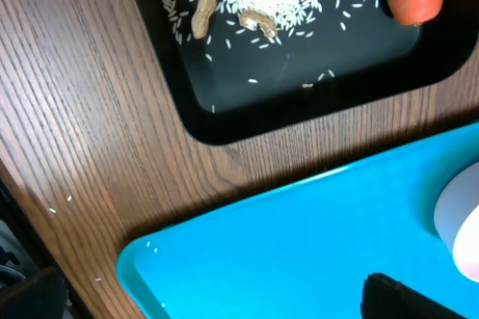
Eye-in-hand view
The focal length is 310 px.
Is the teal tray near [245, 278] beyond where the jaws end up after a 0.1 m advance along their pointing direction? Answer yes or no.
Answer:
Yes
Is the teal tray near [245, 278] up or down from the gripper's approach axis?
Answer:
Down
